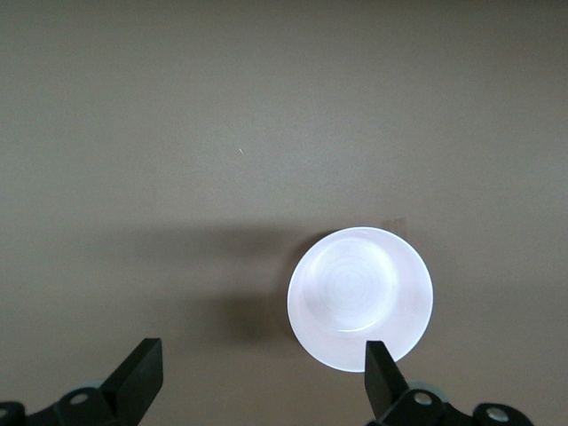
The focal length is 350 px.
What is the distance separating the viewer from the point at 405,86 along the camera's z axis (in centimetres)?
31.4

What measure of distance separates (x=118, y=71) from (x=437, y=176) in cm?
30.3

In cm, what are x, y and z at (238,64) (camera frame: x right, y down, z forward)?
(-4.3, -13.5, 30.4)

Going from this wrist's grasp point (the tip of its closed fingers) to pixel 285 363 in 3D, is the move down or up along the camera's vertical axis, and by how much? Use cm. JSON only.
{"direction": "down", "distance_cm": 7.5}

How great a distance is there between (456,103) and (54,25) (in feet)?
1.19

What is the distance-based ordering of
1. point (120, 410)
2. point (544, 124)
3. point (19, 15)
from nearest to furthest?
point (120, 410) < point (19, 15) < point (544, 124)

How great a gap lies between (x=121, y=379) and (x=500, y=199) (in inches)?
13.44

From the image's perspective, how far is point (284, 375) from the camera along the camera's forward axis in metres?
0.32

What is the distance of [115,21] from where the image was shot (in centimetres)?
29.6

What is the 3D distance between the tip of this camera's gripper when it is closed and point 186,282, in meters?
0.17

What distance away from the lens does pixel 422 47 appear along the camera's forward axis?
313mm

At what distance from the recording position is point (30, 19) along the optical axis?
29.1 centimetres

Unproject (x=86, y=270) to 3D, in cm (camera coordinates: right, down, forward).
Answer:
(-17.9, 4.8, 30.6)

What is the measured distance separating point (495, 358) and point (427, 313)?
0.12 m

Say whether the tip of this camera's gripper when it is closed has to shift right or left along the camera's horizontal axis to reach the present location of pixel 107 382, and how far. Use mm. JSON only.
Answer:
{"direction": "left", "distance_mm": 51}

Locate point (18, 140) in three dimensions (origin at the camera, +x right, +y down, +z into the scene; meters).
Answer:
(-0.233, -0.066, 0.296)

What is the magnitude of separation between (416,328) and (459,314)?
0.233ft

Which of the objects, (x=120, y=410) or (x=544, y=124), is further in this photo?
(x=544, y=124)

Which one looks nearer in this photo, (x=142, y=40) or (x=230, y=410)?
(x=142, y=40)

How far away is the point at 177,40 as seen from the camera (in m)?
0.30

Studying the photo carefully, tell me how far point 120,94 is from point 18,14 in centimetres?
10.4

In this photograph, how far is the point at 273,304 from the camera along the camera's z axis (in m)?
0.32

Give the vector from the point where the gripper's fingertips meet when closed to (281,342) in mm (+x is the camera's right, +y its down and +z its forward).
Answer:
(6, 55, 157)

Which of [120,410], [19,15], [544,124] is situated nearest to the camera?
[120,410]

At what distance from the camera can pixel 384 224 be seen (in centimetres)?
32.1

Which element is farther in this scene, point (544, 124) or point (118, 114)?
point (544, 124)

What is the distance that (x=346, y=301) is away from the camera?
0.32 meters
